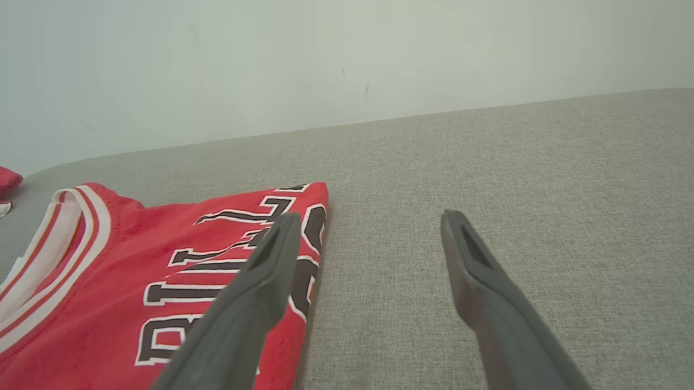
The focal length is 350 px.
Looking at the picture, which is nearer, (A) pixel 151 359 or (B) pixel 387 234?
(A) pixel 151 359

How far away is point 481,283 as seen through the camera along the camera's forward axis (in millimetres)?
79

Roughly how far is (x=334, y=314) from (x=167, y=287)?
0.092m

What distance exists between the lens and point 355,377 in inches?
6.57

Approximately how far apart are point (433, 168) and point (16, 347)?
0.297 metres

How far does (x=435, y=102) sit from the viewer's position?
1.905ft

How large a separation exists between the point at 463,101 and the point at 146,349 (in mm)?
539

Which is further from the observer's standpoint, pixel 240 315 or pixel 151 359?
pixel 151 359

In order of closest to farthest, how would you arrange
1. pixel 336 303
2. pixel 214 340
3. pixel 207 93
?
1. pixel 214 340
2. pixel 336 303
3. pixel 207 93

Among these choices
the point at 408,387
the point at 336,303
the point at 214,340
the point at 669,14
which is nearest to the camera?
the point at 214,340

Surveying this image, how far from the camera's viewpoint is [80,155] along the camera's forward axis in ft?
2.604

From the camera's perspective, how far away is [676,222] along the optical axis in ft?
0.622

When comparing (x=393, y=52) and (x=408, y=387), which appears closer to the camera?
(x=408, y=387)

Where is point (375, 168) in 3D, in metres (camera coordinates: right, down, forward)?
(0.026, -0.025, 0.320)

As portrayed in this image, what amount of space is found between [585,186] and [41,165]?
1.040 meters

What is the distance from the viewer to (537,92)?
53.6cm

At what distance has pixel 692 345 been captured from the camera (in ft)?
0.442

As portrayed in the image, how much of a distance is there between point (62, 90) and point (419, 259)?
812 millimetres

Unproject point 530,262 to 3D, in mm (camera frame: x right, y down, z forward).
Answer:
(106, 39, 191)

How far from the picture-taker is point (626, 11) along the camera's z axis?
0.457 metres

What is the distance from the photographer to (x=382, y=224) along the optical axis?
0.249m

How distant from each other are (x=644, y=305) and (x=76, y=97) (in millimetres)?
906

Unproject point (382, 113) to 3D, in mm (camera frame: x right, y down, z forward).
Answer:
(61, -141, 609)
